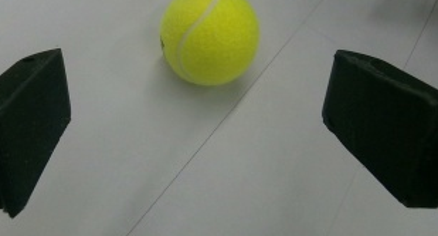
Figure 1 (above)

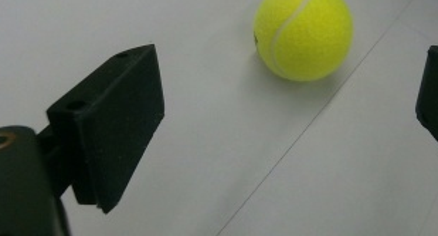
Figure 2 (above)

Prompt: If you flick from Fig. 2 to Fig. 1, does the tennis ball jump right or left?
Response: left

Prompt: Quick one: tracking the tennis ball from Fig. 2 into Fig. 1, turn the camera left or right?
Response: left

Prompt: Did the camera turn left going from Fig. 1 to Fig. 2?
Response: yes

